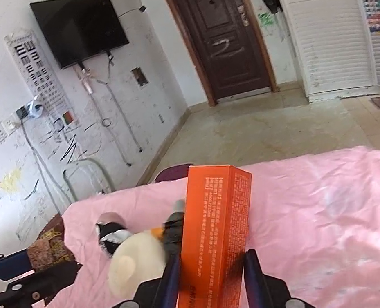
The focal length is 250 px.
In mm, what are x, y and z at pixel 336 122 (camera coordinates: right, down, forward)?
(1190, -304, 1818)

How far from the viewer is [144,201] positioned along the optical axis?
0.381m

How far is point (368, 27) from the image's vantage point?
67.54 inches

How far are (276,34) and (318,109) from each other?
106.5 cm

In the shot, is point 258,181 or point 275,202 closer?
point 275,202

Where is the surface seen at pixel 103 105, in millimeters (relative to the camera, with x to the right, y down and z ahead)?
(-646, -383, 1790)

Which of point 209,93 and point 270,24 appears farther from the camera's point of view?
point 209,93

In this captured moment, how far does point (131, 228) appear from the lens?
1.103 ft

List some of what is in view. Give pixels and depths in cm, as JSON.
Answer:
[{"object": "box", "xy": [216, 258], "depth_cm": 10.2}]

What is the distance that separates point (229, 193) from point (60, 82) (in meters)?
1.645

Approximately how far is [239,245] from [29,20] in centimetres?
178.7

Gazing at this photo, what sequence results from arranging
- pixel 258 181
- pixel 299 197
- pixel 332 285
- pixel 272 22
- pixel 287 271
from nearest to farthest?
pixel 332 285 < pixel 287 271 < pixel 299 197 < pixel 258 181 < pixel 272 22

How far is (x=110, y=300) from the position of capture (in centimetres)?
23.4

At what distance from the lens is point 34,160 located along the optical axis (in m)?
1.171

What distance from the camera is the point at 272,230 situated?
23.1 centimetres

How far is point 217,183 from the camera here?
11.1 centimetres

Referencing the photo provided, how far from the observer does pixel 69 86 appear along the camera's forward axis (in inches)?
58.80

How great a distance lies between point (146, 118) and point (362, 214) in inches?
87.64
